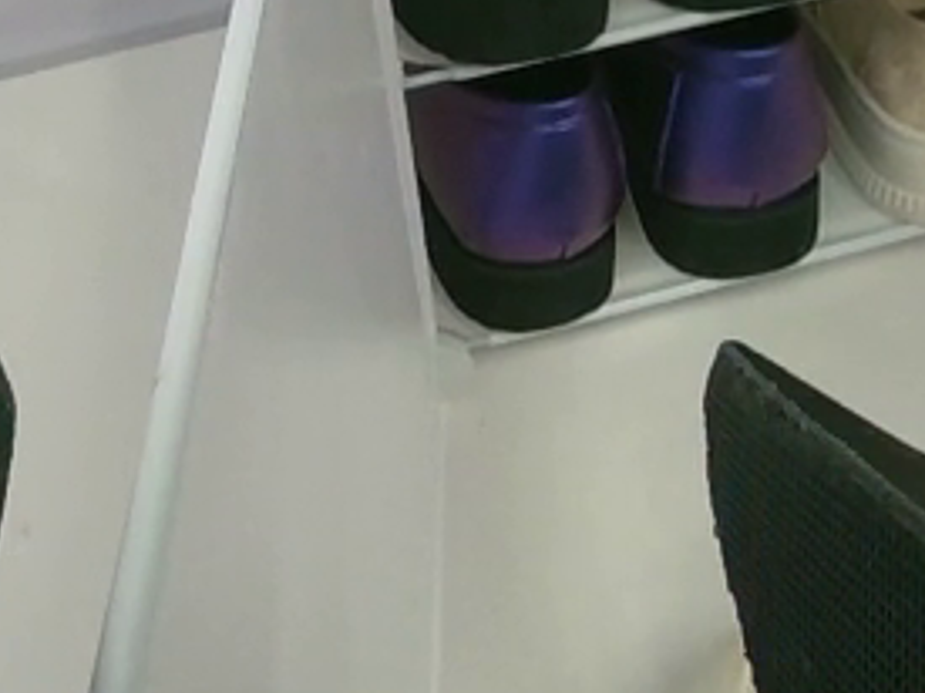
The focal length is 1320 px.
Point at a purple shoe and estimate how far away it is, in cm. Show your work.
Position in the image: (721, 102)
Edge pixels: (631, 175), (827, 126)
Size in the image = sqrt((827 - 631)^2 + (175 - 126)^2) = 202 px
True size: about 7.9 cm
Depth = focal length * true size / size in the image = 1320 * 7.9 / 202 = 51.6 cm
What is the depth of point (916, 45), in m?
0.53
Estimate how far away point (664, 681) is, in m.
0.46
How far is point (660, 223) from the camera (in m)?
0.55
